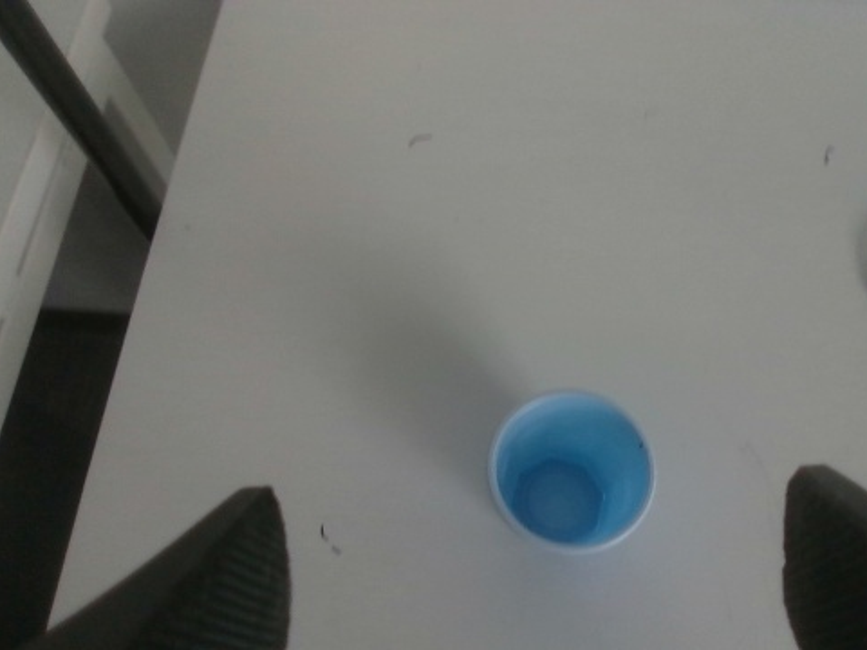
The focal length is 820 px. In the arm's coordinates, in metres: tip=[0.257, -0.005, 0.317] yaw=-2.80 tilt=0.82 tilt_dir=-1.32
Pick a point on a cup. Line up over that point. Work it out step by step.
Cup: at (569, 472)
Going straight down, the gripper lands: below the image
Error right in the image ≈ 0.046 m
Error up in the image ≈ 0.090 m
Image right, in the arm's axes = (cos(yaw), sin(yaw)) = (cos(-2.80), sin(-2.80)) = (-0.942, -0.335)
Image up, in the arm's axes = (-sin(yaw), cos(yaw)) = (0.335, -0.942)
Move = error right × image right + error up × image up = 0.046 × (-0.942, -0.335) + 0.090 × (0.335, -0.942) = (-0.013, -0.100) m
Target = tip + move = (0.257, -0.005) + (-0.013, -0.100) = (0.244, -0.105) m
Length of the move = √((-0.013)² + (-0.100)²) = 0.101 m
Already lined up (within 0.02 m)? 0.101 ≥ 0.02, so no
